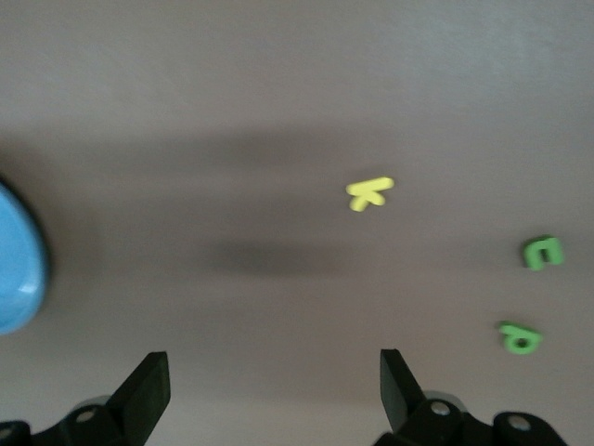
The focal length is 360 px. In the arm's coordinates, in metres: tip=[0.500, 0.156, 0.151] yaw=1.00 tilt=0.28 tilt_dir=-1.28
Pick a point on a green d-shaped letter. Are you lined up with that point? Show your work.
Green d-shaped letter: at (521, 341)
Where the gripper would land: (317, 235)
Gap right in the image: about 0.179 m
Gap up in the image: about -0.090 m
Image right, in the arm's axes = (cos(yaw), sin(yaw)) = (cos(1.00), sin(1.00)) = (0.540, 0.841)
Image up, in the arm's axes = (-sin(yaw), cos(yaw)) = (-0.841, 0.540)
Move = gap right * image right + gap up * image up = 0.179 * (0.540, 0.841) + (-0.090) * (-0.841, 0.540) = (0.172, 0.102) m
Goal = tip + move = (0.500, 0.156) + (0.172, 0.102) = (0.672, 0.258) m
Distance to move = sqrt(0.172^2 + 0.102^2) = 0.200 m
Lined up (within 0.02 m)? 0.200 >= 0.02, so no
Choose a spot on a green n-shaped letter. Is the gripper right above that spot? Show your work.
Green n-shaped letter: at (541, 250)
Where the gripper would land: (317, 235)
Gap right in the image: about 0.179 m
Gap up in the image: about -0.004 m
Image right, in the arm's axes = (cos(yaw), sin(yaw)) = (cos(1.00), sin(1.00)) = (0.540, 0.841)
Image up, in the arm's axes = (-sin(yaw), cos(yaw)) = (-0.841, 0.540)
Move = gap right * image right + gap up * image up = 0.179 * (0.540, 0.841) + (-0.004) * (-0.841, 0.540) = (0.100, 0.148) m
Goal = tip + move = (0.500, 0.156) + (0.100, 0.148) = (0.600, 0.304) m
Distance to move = sqrt(0.100^2 + 0.148^2) = 0.179 m
Lined up (within 0.02 m)? 0.179 >= 0.02, so no
